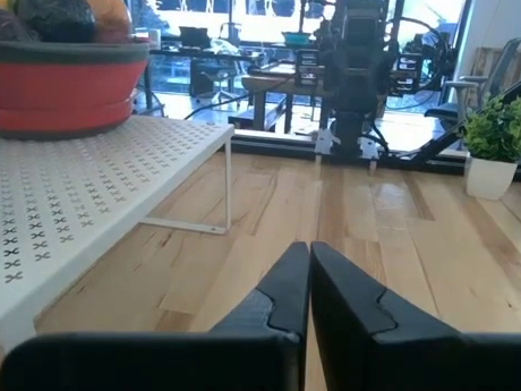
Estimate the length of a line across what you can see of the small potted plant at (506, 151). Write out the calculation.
Real span: about 14.6 cm
Edge pixels: (503, 99), (508, 186)
Span in the image = sqrt((508 - 503)^2 + (186 - 99)^2) = 87 px
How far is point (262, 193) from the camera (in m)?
0.578
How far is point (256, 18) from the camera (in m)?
3.722
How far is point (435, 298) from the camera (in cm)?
36.6
